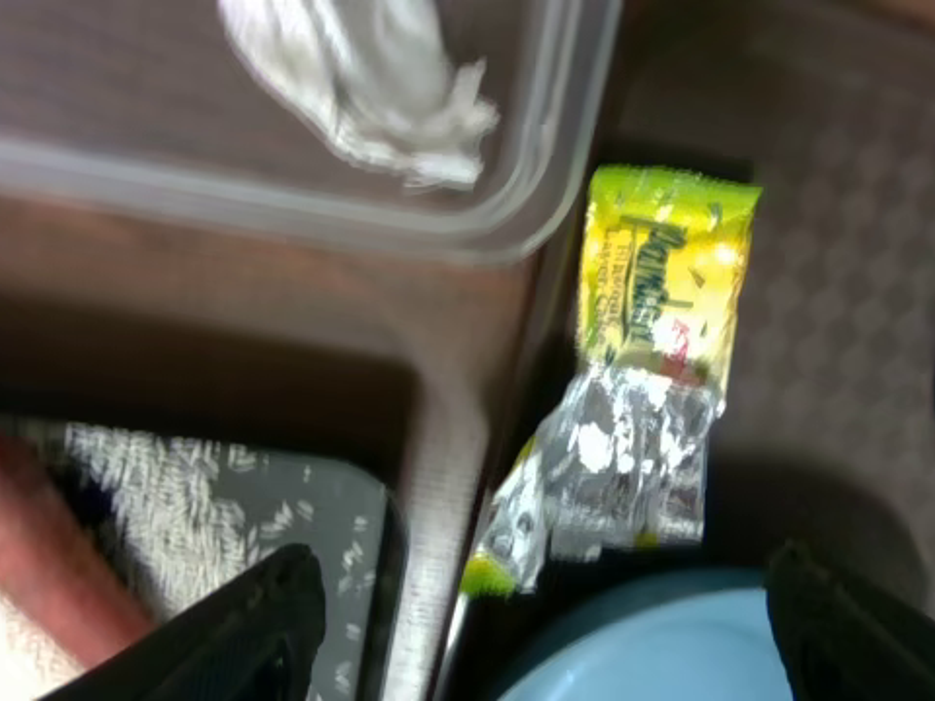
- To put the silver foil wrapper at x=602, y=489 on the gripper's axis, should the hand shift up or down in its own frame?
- down
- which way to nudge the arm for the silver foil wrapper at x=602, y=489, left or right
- right
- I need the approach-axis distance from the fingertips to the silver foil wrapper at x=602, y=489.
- approx. 3.8 inches
